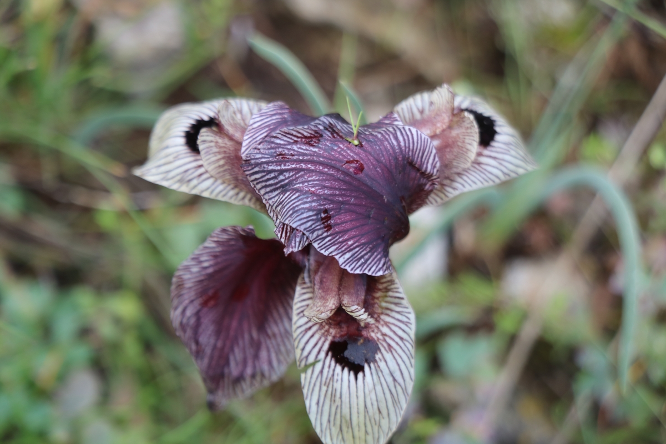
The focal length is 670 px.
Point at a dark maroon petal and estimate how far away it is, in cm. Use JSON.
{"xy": [345, 185], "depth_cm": 14.8}
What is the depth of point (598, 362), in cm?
24.8
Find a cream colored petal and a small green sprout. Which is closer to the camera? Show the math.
Cream colored petal: at (187, 156), depth ~ 17.4 cm
Small green sprout: at (353, 126), depth ~ 15.3 cm
Comparison: 15.3 < 17.4
Closer to the camera: small green sprout
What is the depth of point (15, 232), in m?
0.258
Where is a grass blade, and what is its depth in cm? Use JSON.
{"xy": [292, 71], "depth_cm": 19.9}
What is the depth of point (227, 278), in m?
0.173
